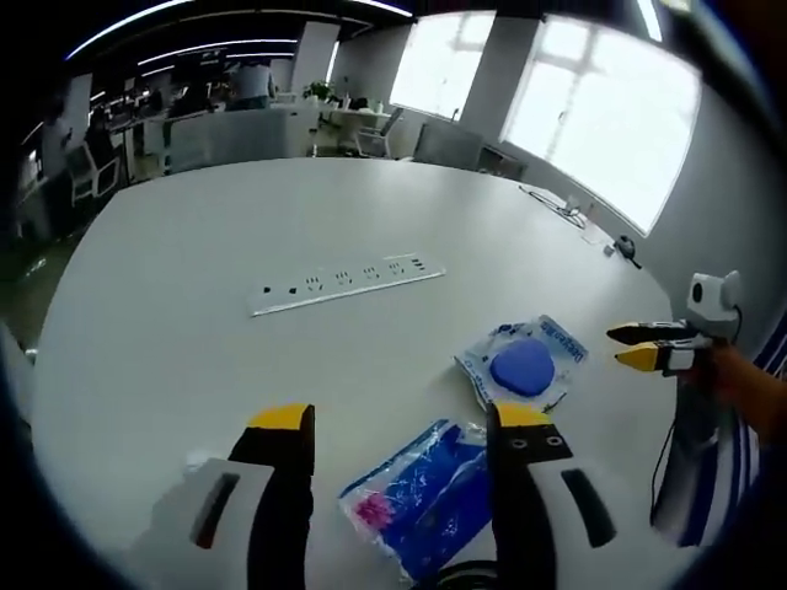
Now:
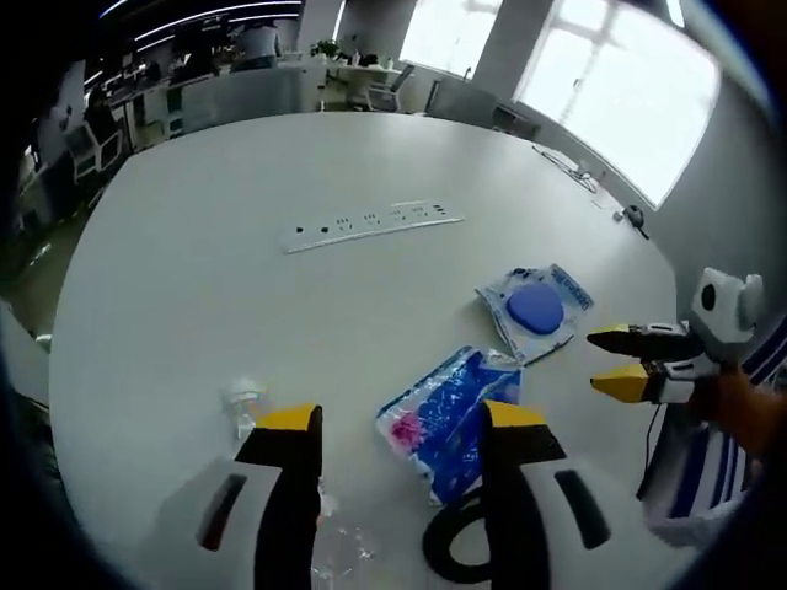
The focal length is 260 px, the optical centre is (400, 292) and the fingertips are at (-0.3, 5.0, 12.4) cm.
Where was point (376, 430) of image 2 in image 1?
[339, 510]
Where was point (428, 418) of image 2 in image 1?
[397, 497]
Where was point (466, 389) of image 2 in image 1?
[440, 467]
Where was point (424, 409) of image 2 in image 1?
[393, 490]
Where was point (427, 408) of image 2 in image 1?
[396, 489]
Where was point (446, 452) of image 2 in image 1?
[415, 535]
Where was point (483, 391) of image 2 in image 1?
[460, 469]
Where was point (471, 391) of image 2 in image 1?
[446, 470]
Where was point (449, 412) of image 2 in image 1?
[421, 491]
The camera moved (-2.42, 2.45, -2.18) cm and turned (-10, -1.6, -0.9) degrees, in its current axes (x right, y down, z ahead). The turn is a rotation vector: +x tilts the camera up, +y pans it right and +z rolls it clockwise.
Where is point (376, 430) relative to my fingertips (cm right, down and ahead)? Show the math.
In image 1: (339, 510)
Lens distortion: too large to triangulate
Estimated depth ≈ 19.8 cm
Right of the camera ≈ -2.1 cm
Down from the camera ≈ 11.7 cm
Offset = (right, down, depth) − fingertips = (-2.1, 11.7, 19.8) − (-0.3, 5.0, 12.4) = (-1.8, 6.7, 7.4) cm
Would closing now pinch that exact spot? no
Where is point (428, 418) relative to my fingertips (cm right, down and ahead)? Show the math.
In image 1: (397, 497)
Lens distortion: too large to triangulate
Estimated depth ≈ 20.4 cm
Right of the camera ≈ 2.4 cm
Down from the camera ≈ 10.8 cm
Offset = (right, down, depth) − fingertips = (2.4, 10.8, 20.4) − (-0.3, 5.0, 12.4) = (2.7, 5.8, 8.0) cm
Would closing now pinch that exact spot? no
